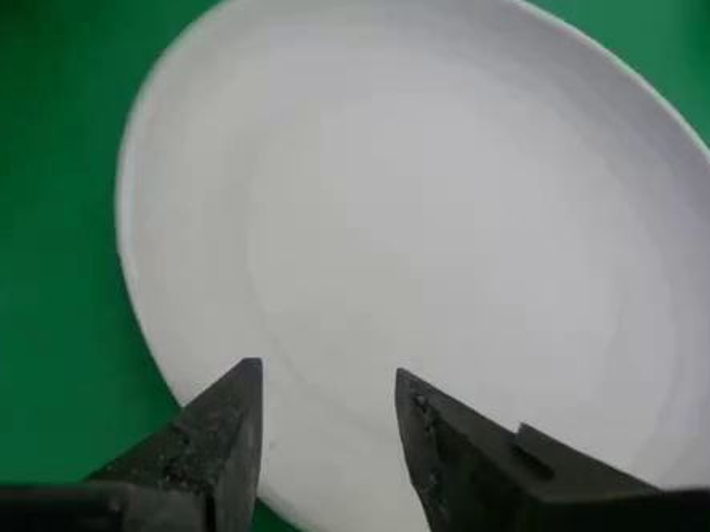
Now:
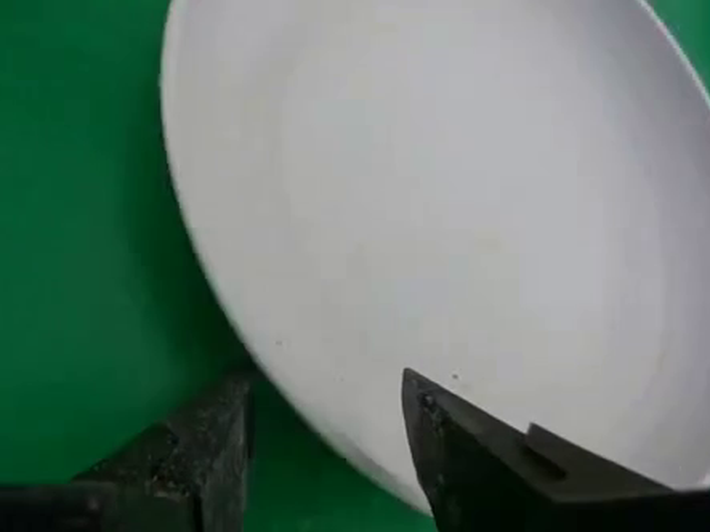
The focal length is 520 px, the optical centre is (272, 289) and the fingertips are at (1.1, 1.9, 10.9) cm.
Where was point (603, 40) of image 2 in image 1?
[565, 83]
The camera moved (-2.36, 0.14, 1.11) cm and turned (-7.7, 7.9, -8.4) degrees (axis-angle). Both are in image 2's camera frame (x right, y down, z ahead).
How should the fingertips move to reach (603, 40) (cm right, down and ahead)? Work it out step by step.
Match in image 1: (565, 83)
Lens distortion: small
Corrected for the turn = (565, 83) rotated by (7.7, -7.9, 8.4) degrees = (521, 56)
Parallax in x = 521 - 603 = -82 px
Pixels from centre = 521 - 272 = 249 px
Depth = (focal length × move right - pixels from centre × move ahead) / parallax = (520 × (-2.36) - 249 × 1.11) / (-82) = (-1227.2 - 276.39) / (-82) = -1503.59 / (-82) = 18.3 cm
Right of the camera ≈ 11.8 cm
Down from the camera ≈ -8.9 cm
From the fingertips = (right, down, depth) - fingertips = (11.8, -8.9, 18.3) - (1.1, 1.9, 10.9) = (10.7, -10.8, 7.4) cm
Is that point where the fingertips would close? no
